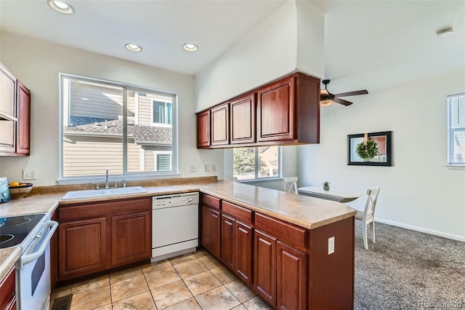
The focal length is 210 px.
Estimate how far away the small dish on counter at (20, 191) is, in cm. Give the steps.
Opposite edges: (9, 188), (32, 188)
True span ≈ 23.3 cm
Apparent span = 32 − 9 = 23 px
Depth = focal length × true span / apparent span = 210 × 23.3 / 23 = 212.7 cm
